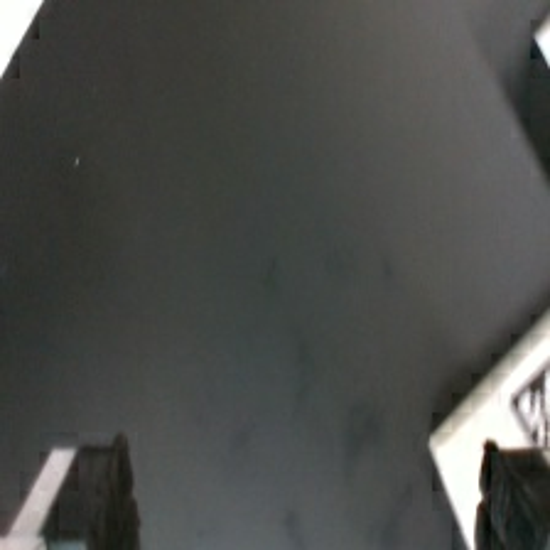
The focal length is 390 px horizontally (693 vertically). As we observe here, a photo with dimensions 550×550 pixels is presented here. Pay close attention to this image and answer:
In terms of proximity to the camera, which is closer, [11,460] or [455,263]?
[455,263]

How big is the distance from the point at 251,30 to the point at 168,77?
0.04 m

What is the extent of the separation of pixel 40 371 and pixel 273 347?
0.383 ft

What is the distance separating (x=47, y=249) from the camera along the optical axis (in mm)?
190

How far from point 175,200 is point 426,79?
0.12m

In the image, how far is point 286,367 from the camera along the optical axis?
18.5cm

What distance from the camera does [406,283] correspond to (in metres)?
0.18

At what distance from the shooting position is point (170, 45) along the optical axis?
17.9 cm

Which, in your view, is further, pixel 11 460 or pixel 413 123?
pixel 11 460

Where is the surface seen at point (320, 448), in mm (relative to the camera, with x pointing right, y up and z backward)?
(20, -48, -186)

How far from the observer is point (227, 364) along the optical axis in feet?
0.61

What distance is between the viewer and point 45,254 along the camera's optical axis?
0.623ft

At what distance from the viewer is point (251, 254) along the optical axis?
0.18 meters

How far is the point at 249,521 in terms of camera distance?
0.19 metres

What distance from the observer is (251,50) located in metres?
0.18

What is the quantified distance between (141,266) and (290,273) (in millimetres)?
72

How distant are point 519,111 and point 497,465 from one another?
125mm

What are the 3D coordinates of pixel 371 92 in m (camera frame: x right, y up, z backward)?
(0.042, 0.045, -0.174)

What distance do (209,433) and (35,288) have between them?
0.311ft

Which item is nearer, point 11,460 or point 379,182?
point 379,182

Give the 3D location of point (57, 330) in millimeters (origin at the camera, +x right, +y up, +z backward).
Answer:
(-109, -16, -192)
